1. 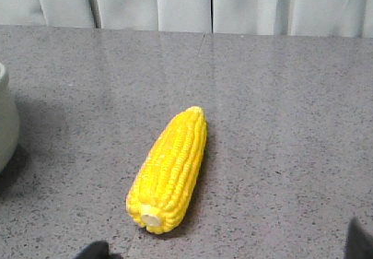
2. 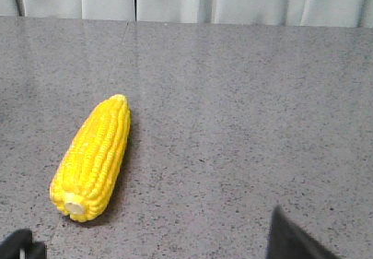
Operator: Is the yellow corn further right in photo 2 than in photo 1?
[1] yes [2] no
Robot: 2
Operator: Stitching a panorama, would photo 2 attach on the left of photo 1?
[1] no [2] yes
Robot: 1
